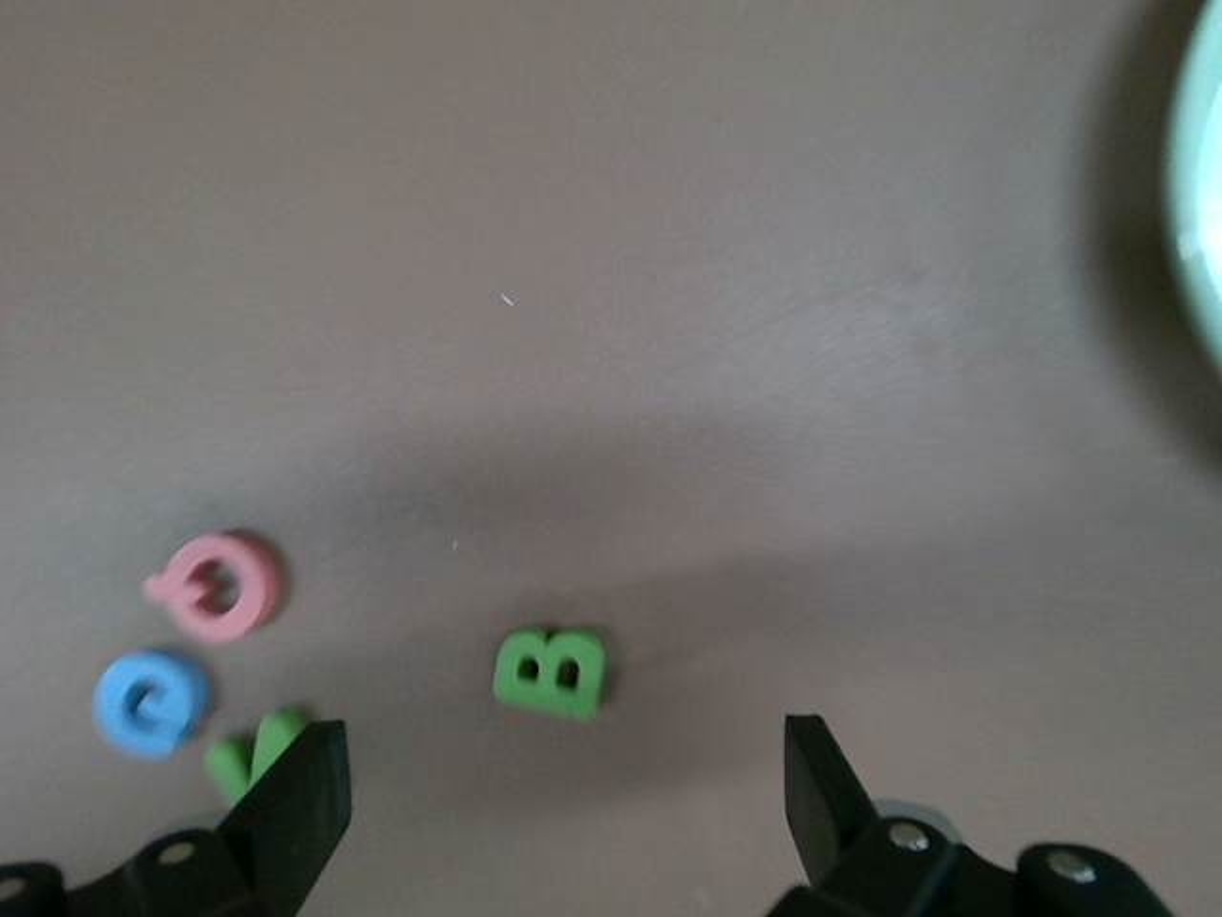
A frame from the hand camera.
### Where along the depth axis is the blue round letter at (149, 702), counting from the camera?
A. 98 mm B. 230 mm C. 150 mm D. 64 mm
B

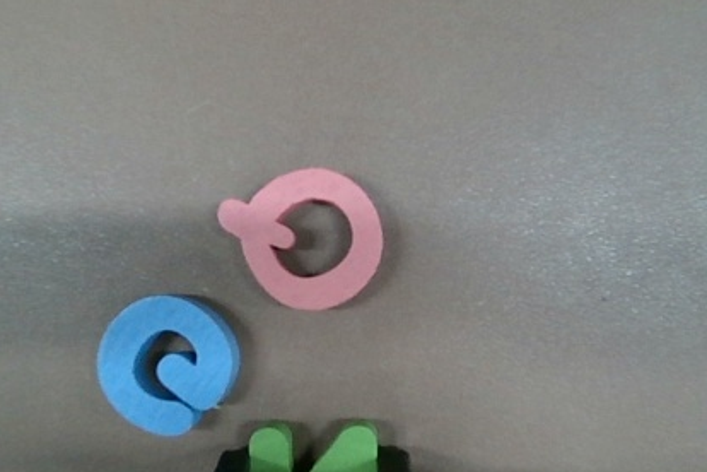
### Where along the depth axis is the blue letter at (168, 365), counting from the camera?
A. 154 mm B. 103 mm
A

